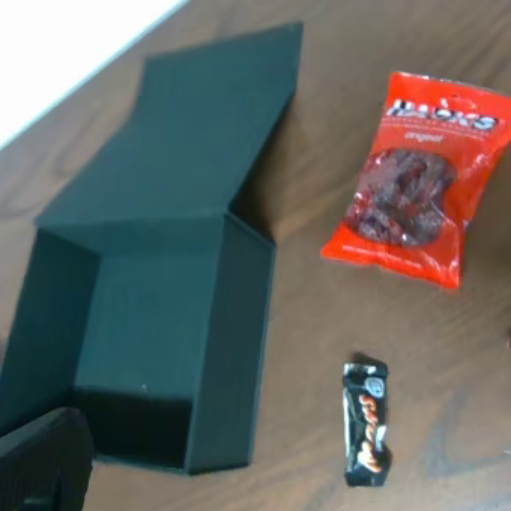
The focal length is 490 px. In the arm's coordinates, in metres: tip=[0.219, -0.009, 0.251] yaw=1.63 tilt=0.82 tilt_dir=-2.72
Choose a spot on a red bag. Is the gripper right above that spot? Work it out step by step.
Red bag: at (453, 122)
Spot straight below the gripper: (467, 437)
Offset right in the image ≈ 0.012 m (as if seen from straight overhead; perspective puts the point's pixel left of the landing spot)
Offset up in the image ≈ 0.227 m
Image right, in the arm's axes = (cos(yaw), sin(yaw)) = (cos(1.63), sin(1.63)) = (-0.059, 0.998)
Image up, in the arm's axes = (-sin(yaw), cos(yaw)) = (-0.998, -0.059)
Move = offset right × image right + offset up × image up = 0.012 × (-0.059, 0.998) + 0.227 × (-0.998, -0.059) = (-0.227, -0.001) m
Target = tip + move = (0.219, -0.009) + (-0.227, -0.001) = (-0.008, -0.010) m
Length of the move = √((-0.227)² + (-0.001)²) = 0.227 m
Lined up (within 0.02 m)? 0.227 ≥ 0.02, so no
